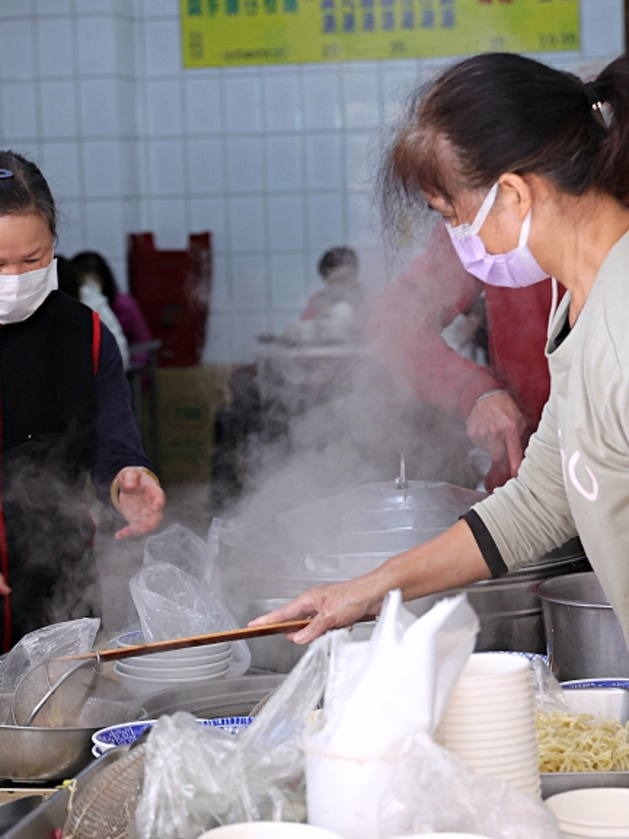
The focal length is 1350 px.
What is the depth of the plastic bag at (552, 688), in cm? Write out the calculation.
Opposite edges: (535, 656), (556, 712)
Actual size ≈ 7.8 cm
Apparent size = √((556 − 535)² + (712 − 656)²) = 60 px
Depth = focal length × actual size / apparent size = 1350 × 7.8 / 60 = 175.5 cm
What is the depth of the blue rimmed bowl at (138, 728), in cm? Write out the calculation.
Opposite edges: (92, 743), (252, 716)
Actual size ≈ 20.9 cm
Apparent size = √((252 − 92)² + (743 − 716)²) = 162 px
Depth = focal length × actual size / apparent size = 1350 × 20.9 / 162 = 174.2 cm
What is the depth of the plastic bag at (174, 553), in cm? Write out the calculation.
Opposite edges: (146, 540), (212, 560)
Actual size ≈ 12.6 cm
Apparent size = √((212 − 146)² + (560 − 540)²) = 69 px
Depth = focal length × actual size / apparent size = 1350 × 12.6 / 69 = 246.5 cm
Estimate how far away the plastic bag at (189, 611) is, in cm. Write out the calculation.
Opposite edges: (131, 596), (245, 642)
Actual size ≈ 20.1 cm
Apparent size = √((245 − 131)² + (642 − 596)²) = 123 px
Depth = focal length × actual size / apparent size = 1350 × 20.1 / 123 = 220.6 cm
